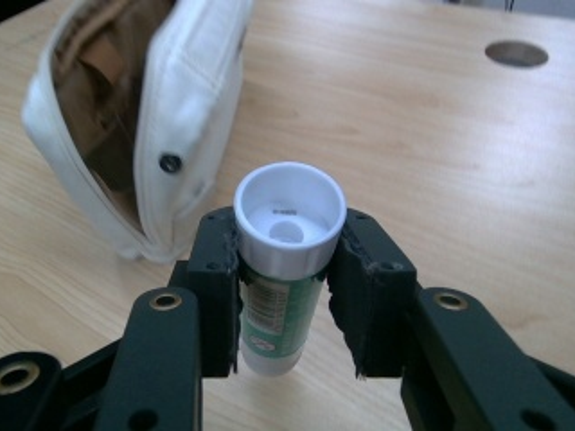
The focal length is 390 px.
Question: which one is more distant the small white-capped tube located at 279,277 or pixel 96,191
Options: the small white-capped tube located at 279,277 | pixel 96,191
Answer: pixel 96,191

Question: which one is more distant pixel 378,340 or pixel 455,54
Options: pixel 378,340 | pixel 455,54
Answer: pixel 455,54

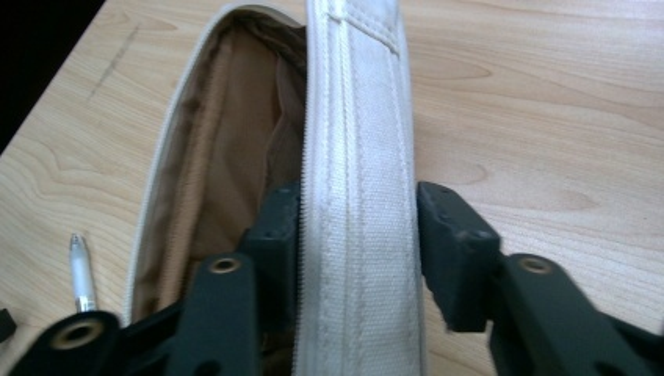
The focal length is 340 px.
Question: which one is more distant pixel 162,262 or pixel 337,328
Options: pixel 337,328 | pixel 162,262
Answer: pixel 162,262

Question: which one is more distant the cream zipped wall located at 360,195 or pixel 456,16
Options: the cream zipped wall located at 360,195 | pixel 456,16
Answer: pixel 456,16

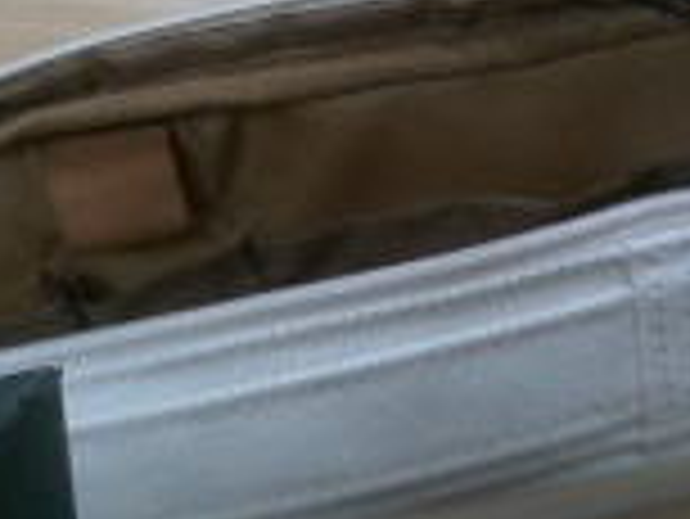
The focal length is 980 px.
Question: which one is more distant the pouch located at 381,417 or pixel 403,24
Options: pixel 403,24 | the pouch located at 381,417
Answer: pixel 403,24

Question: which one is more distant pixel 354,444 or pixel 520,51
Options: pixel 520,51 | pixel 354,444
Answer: pixel 520,51

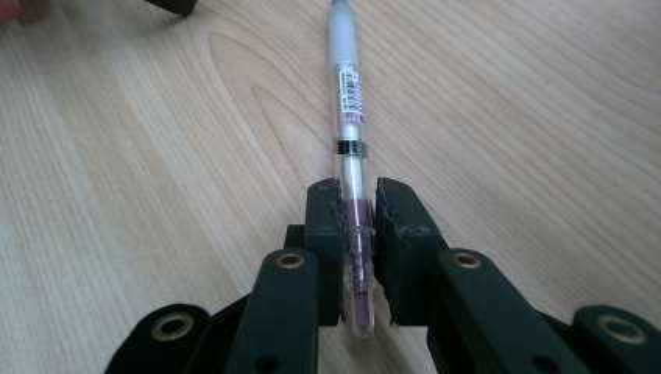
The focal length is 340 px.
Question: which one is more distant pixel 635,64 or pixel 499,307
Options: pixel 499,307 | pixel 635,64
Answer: pixel 635,64

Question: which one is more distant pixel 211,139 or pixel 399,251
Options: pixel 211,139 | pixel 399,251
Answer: pixel 211,139

